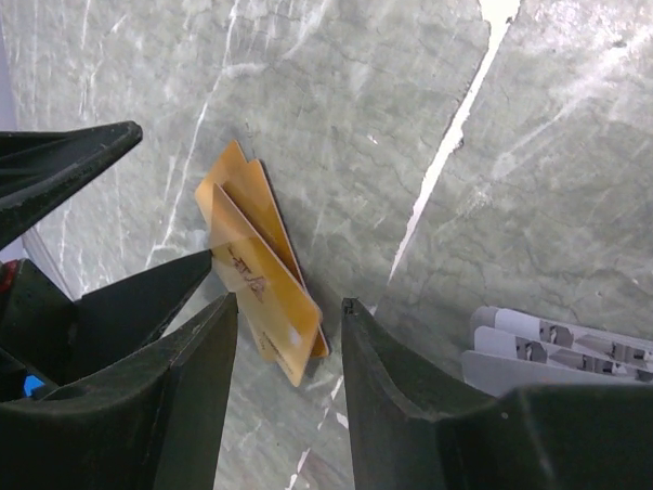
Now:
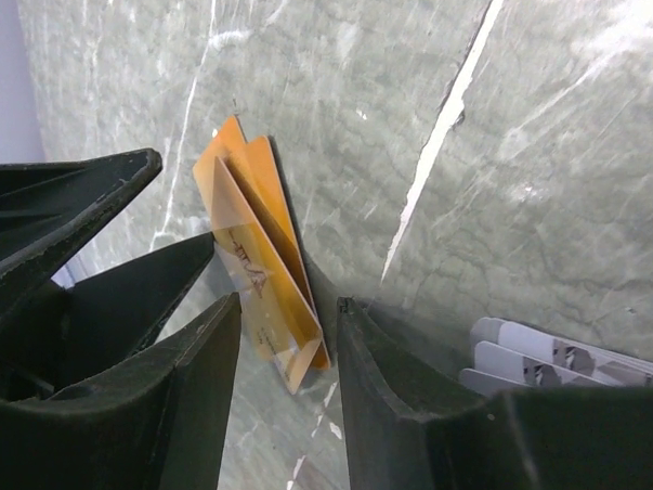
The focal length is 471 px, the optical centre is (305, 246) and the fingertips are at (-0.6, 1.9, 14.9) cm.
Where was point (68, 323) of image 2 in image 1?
[75, 331]
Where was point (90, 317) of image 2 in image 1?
[95, 325]
